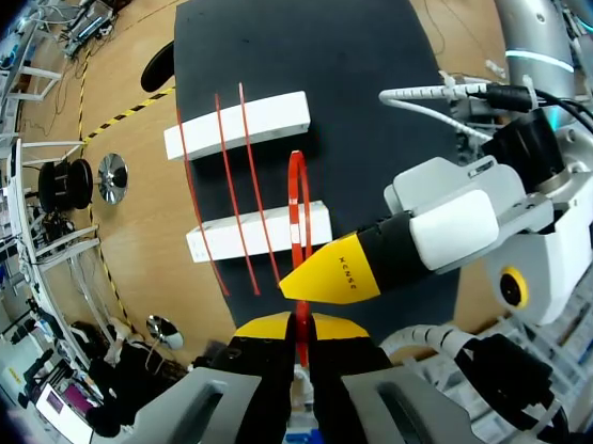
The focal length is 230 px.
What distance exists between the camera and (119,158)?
47.91 inches

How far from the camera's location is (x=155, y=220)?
1.320 meters

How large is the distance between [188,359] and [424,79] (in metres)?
2.421

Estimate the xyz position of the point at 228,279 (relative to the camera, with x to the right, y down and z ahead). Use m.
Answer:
(-0.177, 0.148, 0.554)

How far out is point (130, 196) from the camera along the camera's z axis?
1286 mm

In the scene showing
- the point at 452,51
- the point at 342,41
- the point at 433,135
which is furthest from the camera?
the point at 452,51

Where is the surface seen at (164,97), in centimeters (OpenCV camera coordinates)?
(-87.7, -80.3, 112.9)

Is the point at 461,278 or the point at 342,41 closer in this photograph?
the point at 342,41

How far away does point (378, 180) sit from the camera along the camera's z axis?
19.51 inches

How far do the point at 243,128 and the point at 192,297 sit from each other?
1.449m

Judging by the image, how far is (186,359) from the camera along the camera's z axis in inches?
64.17

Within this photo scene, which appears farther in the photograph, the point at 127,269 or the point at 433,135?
the point at 127,269

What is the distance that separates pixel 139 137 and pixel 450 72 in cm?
226.0

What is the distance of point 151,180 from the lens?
1.259 metres

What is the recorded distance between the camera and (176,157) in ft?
1.248

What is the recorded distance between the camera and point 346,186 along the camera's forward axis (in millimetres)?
499

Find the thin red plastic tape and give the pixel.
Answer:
(295, 181)

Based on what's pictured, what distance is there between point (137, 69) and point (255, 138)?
158.7 centimetres
